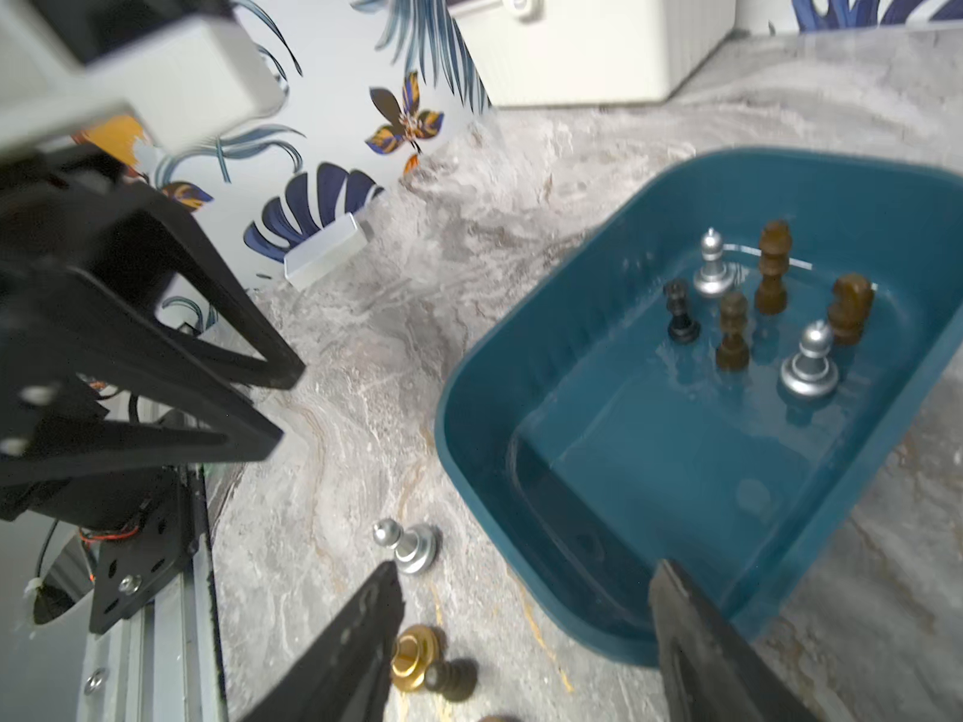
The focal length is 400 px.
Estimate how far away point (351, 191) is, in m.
0.64
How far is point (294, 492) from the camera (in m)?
0.30
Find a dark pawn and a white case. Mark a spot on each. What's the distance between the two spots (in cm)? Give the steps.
Dark pawn: pixel (682, 327), depth ~ 24.6 cm
White case: pixel (554, 51), depth ~ 48.4 cm
Offset in the image plane ~ 32.8 cm
Depth offset = 48.4 - 24.6 = 23.8 cm
Distance = sqrt(offset in the image plane**2 + depth offset**2) = sqrt(32.8**2 + 23.8**2) = 40.5 cm
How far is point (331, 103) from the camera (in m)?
0.59
